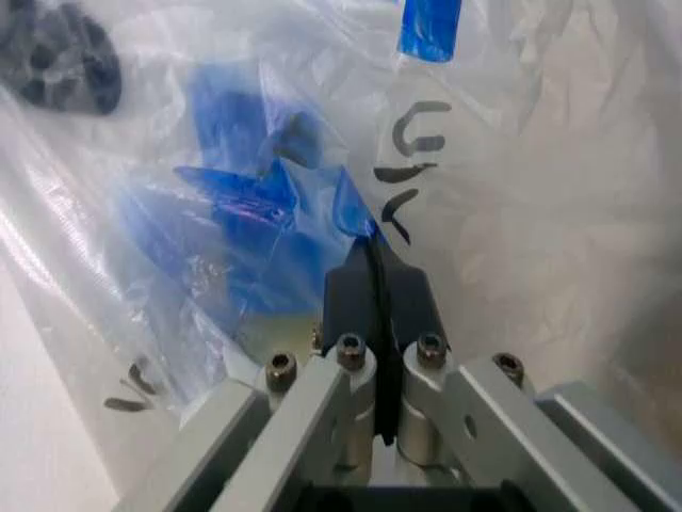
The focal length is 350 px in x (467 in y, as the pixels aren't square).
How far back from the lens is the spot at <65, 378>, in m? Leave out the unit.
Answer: 0.159
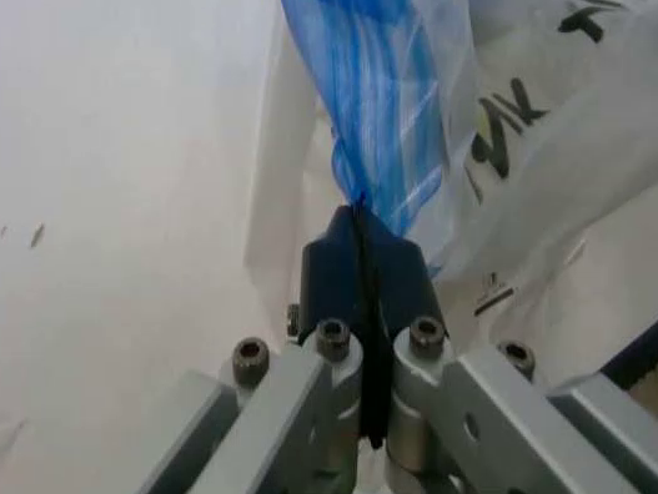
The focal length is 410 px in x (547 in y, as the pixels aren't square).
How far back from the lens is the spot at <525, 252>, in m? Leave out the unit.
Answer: 0.344
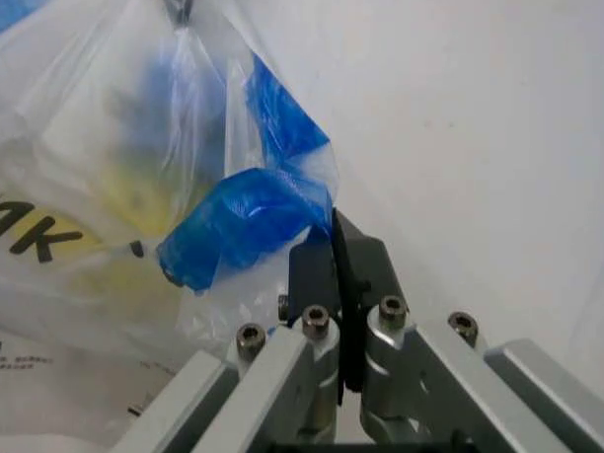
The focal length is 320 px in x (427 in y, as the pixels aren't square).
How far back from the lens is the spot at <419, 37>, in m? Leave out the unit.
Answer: 0.270
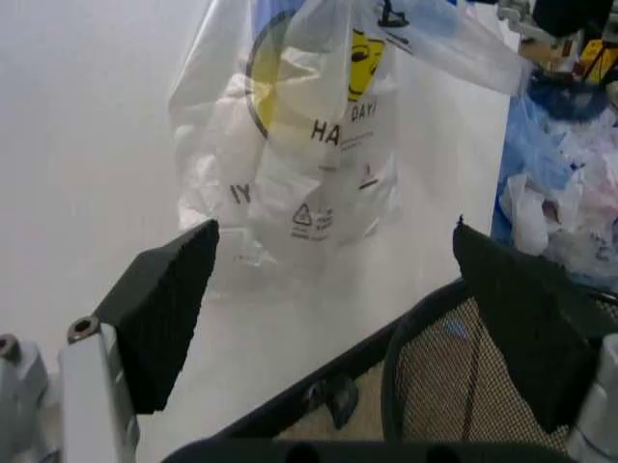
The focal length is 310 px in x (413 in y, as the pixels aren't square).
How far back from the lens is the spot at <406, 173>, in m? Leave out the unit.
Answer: 0.510
